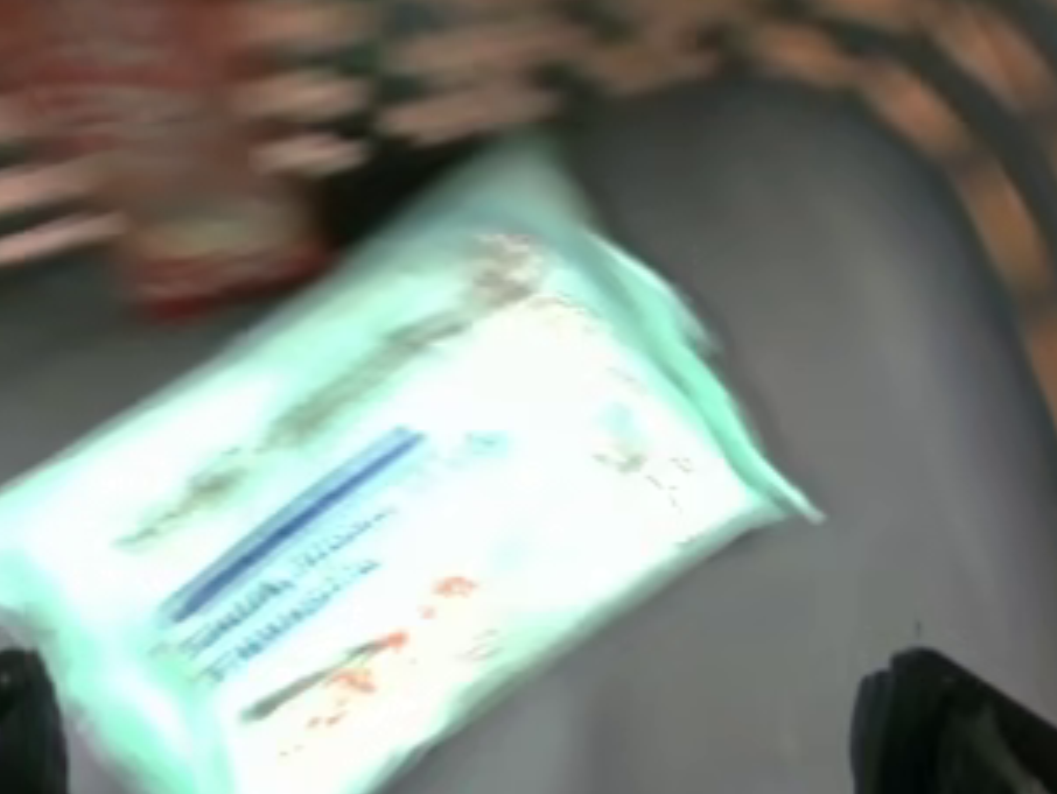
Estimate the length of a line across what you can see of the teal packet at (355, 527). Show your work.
Actual span ≈ 7.1 cm
Edges: (229, 347), (479, 705)
Span in the image = √((479 − 229)² + (705 − 347)²) = 437 px
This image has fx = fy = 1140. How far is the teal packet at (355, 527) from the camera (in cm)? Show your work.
Distance = focal length × actual span ÷ span in the image = 1140 × 7.1 ÷ 437 = 18.5 cm
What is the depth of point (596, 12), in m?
0.174
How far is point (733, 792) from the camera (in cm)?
21.0
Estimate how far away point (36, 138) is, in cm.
14.7
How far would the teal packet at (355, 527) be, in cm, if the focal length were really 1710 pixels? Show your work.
Distance = focal length × actual span ÷ span in the image = 1710 × 7.1 ÷ 437 = 27.8 cm
